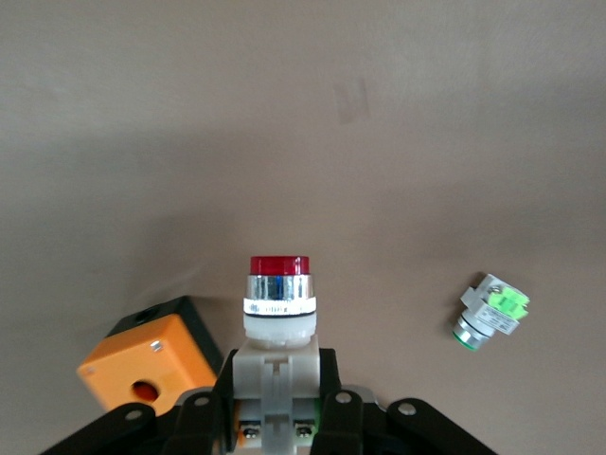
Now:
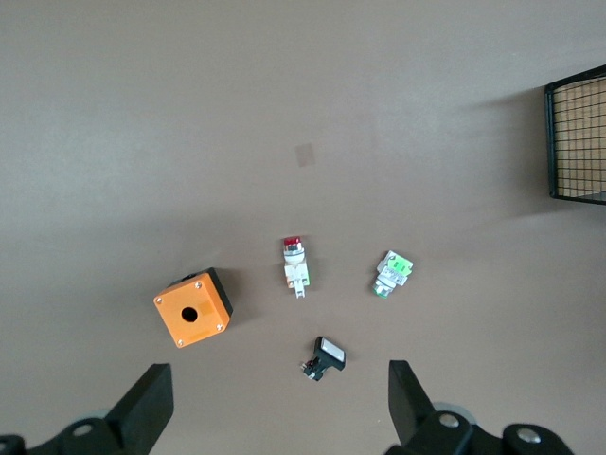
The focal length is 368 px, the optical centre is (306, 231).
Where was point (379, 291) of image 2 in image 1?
[464, 339]
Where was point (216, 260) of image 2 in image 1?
[194, 283]
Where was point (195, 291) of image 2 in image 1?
[152, 356]
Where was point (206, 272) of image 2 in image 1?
[175, 311]
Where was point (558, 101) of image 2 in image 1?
out of view
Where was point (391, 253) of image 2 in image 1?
[494, 280]
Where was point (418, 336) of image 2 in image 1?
[511, 396]
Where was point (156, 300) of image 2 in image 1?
[85, 370]
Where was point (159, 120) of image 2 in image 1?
[66, 27]
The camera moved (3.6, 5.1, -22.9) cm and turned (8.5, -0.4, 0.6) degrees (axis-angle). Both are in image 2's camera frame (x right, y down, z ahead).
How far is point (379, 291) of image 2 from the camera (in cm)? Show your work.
In image 1: (464, 339)
Lens distortion: small
Corrected for the turn = (464, 339) rotated by (-8.5, 0.4, -0.6) degrees = (478, 400)
Shift in y = 400 − 291 = 109 px
Pixels from centre = 400 − 231 = 169 px
Depth = (focal length × move down − pixels from centre × move ahead) ÷ shift = (368 × 5.1 − 169 × (-22.9)) ÷ 109 = (1876.8 − (-3870.1)) ÷ 109 = 5746.9 ÷ 109 = 52.7 cm
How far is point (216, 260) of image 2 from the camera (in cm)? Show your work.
In image 1: (194, 283)
Lens distortion: small
Corrected for the turn = (194, 283) rotated by (-8.5, 0.4, -0.6) degrees = (194, 341)
Shift in y = 341 − 260 = 81 px
Pixels from centre = 341 − 231 = 110 px
Depth = (focal length × move down − pixels from centre × move ahead) ÷ shift = (368 × 5.1 − 110 × (-22.9)) ÷ 81 = (1876.8 − (-2519)) ÷ 81 = 4395.8 ÷ 81 = 54.3 cm
